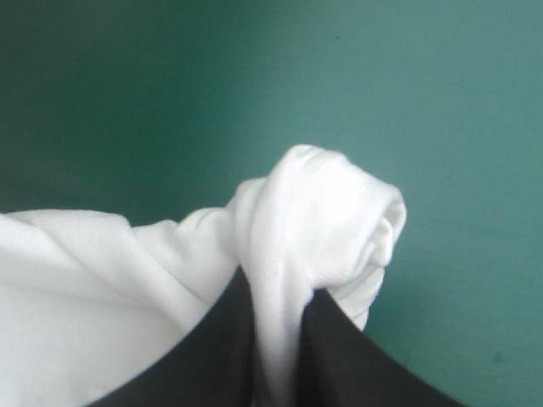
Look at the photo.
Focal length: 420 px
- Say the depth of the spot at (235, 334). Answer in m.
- ~0.083 m
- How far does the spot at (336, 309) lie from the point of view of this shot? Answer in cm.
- ~9.4 cm
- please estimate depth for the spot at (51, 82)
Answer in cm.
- ~19.9 cm
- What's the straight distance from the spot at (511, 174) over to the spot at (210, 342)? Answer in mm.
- ~153 mm
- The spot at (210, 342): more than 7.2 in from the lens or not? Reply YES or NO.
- NO
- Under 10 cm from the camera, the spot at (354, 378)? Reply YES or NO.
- YES
